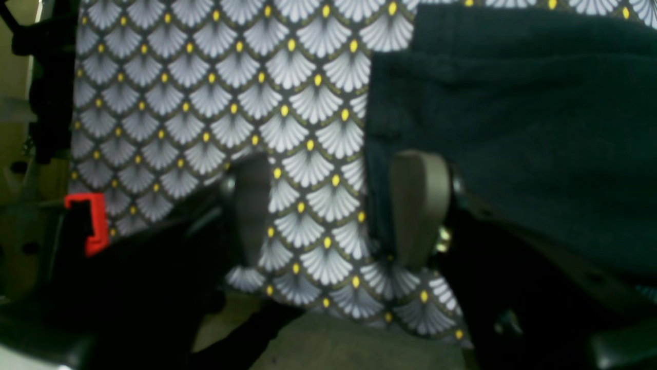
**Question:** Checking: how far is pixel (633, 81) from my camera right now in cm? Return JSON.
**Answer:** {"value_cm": 12.8}

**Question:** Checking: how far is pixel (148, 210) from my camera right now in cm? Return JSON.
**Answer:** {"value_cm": 20.7}

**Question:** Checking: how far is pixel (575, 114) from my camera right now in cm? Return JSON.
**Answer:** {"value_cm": 13.6}

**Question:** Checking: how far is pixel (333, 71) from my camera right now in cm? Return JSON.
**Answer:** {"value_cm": 16.8}

